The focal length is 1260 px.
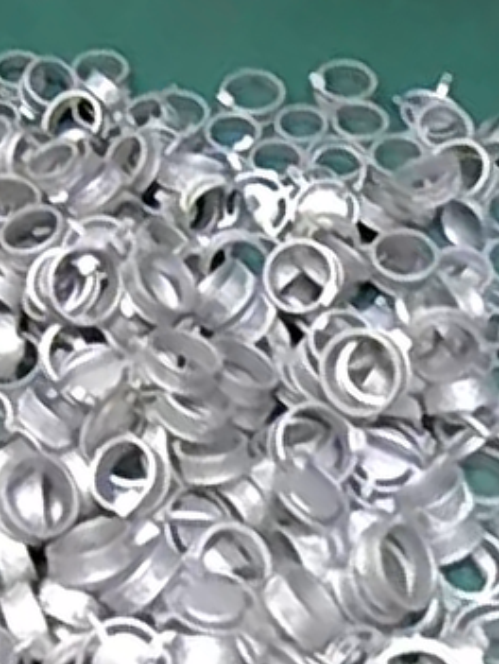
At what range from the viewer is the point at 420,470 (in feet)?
1.371

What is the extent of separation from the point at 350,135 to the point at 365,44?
0.216 ft

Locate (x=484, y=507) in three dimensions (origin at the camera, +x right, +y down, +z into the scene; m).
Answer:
(0.073, 0.054, 0.414)

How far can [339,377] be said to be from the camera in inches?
16.23

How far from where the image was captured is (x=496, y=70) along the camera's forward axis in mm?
551

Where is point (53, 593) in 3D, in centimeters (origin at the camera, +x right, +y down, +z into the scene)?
(-5.7, 7.6, 37.5)

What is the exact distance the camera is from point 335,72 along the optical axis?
53.2cm

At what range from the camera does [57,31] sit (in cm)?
57.9

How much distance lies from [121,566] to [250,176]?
0.177m

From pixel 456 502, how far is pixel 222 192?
0.508 ft

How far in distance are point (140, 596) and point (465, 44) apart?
0.311 metres

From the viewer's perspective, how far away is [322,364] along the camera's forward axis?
1.345 ft

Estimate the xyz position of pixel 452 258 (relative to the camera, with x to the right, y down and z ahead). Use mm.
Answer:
(74, -28, 473)

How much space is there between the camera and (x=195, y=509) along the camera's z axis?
39.5cm

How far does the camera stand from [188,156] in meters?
0.488

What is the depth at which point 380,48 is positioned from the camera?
1.819 feet

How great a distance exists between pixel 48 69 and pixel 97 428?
193 millimetres
